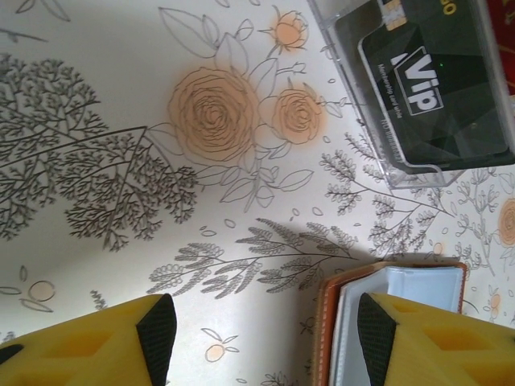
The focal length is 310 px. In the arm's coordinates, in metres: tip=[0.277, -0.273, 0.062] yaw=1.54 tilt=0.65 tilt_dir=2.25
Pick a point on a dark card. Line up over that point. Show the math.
Dark card: at (438, 88)
Spot straight below the gripper: (210, 269)
Error right in the picture ≈ 0.097 m
Error up in the picture ≈ 0.078 m
Picture right, in the arm's axes = (cos(yaw), sin(yaw)) = (cos(1.54), sin(1.54)) = (0.031, 1.000)
Picture up, in the arm's axes = (-sin(yaw), cos(yaw)) = (-1.000, 0.031)
Move = error right × picture right + error up × picture up = 0.097 × (0.031, 1.000) + 0.078 × (-1.000, 0.031) = (-0.075, 0.099) m
Target = tip + move = (0.277, -0.273) + (-0.075, 0.099) = (0.202, -0.174) m
Distance to move = √((-0.075)² + 0.099²) = 0.124 m
Lined up to begin with (within 0.02 m)? 0.124 ≥ 0.02, so no
